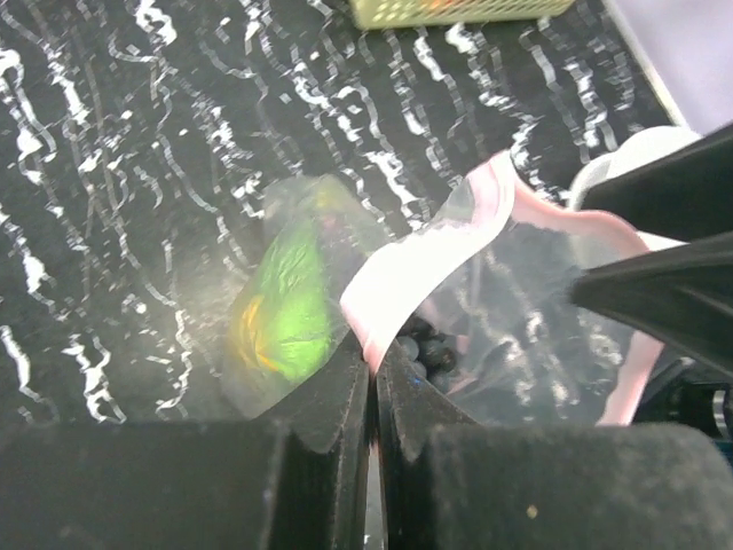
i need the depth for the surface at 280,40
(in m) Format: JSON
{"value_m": 0.497}

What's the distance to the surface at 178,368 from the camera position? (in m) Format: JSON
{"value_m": 0.409}

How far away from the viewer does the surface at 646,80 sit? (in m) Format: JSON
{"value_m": 0.628}

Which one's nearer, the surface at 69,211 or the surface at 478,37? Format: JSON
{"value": "surface at 69,211"}

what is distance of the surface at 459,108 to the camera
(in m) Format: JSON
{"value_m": 0.539}

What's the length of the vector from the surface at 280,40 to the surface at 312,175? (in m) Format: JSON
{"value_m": 0.145}

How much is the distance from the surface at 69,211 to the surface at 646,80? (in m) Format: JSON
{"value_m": 0.675}

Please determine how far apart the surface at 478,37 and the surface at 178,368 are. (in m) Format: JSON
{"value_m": 0.477}

